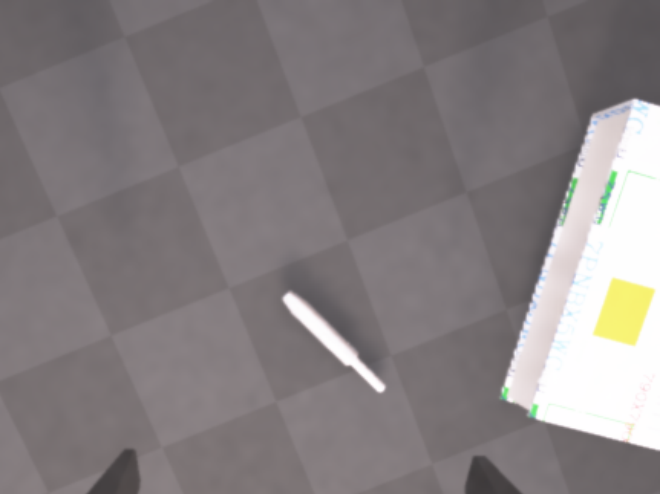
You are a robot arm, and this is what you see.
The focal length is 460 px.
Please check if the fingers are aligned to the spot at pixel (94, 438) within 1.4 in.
no
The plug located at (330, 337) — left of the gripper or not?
no
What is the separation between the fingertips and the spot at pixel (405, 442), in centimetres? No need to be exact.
6 cm
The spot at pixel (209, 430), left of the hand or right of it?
left
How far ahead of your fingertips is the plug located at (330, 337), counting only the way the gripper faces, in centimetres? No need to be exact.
4 cm
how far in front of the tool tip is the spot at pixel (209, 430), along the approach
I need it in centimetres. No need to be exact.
4 cm
